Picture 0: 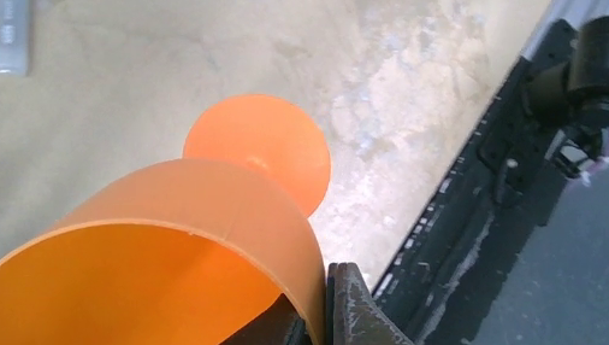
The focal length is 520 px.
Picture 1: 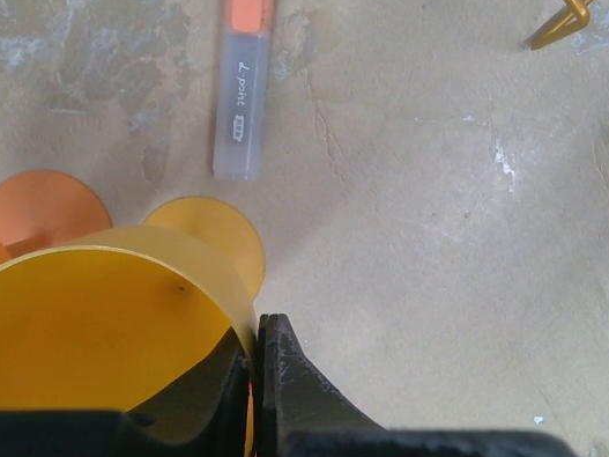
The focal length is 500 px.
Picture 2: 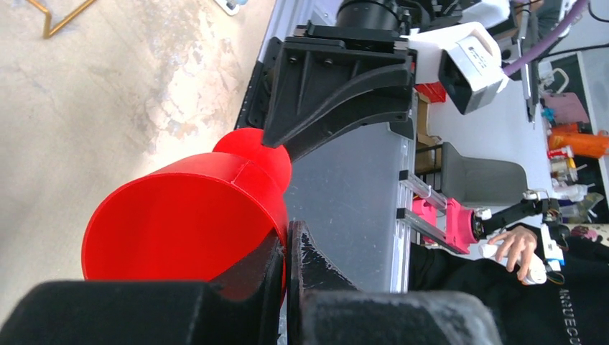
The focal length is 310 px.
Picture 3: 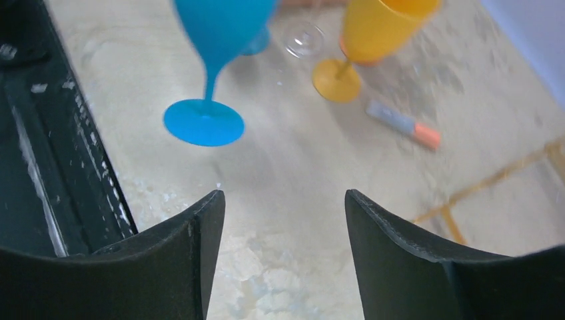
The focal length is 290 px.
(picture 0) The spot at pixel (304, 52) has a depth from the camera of 47.2 cm.
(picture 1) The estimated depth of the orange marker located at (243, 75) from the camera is 24.9 cm.
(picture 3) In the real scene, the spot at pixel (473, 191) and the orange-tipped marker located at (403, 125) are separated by 14.1 cm, point to point.
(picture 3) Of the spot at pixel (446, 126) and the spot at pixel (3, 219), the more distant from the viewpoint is the spot at pixel (446, 126).
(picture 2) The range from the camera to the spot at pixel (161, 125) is 42.5 cm.
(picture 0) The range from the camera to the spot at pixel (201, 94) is 44.2 cm.
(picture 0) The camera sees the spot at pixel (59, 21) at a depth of 41.7 cm.
